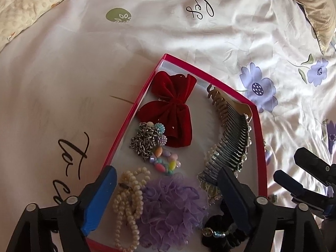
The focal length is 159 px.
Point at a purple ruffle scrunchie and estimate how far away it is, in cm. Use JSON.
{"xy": [172, 209], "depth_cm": 12.9}
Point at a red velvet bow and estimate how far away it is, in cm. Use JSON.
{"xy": [172, 111], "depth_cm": 20.3}
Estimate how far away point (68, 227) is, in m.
0.05
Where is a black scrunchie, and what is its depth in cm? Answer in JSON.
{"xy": [221, 241], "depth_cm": 13.4}
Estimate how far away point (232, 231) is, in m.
0.15
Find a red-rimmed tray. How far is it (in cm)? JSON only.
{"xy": [133, 109], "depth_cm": 17.3}
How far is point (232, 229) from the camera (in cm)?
15.1
